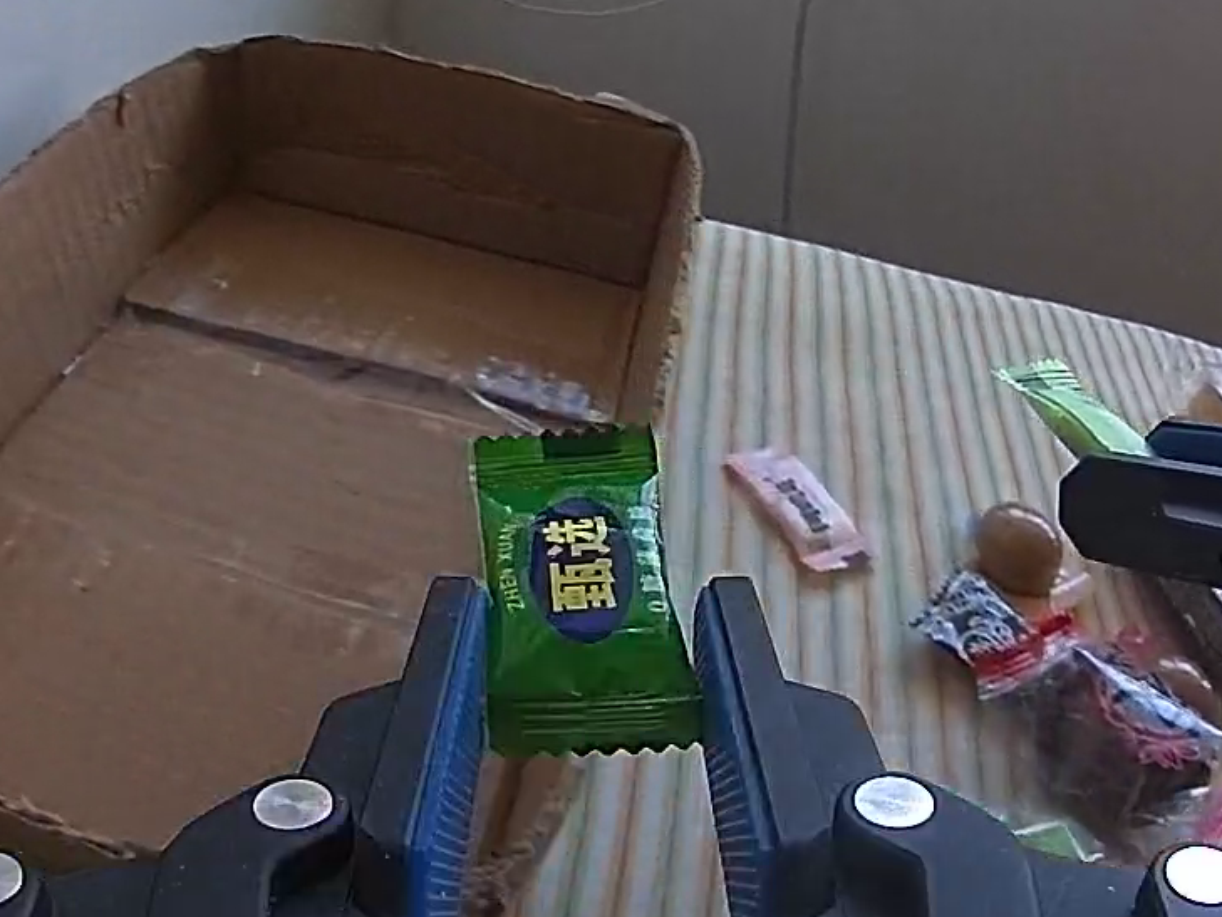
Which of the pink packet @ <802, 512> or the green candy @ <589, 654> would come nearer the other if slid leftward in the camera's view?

the pink packet

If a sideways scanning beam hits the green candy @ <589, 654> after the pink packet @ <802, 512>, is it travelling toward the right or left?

left

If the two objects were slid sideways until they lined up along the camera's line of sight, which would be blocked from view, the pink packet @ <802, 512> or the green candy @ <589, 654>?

the pink packet

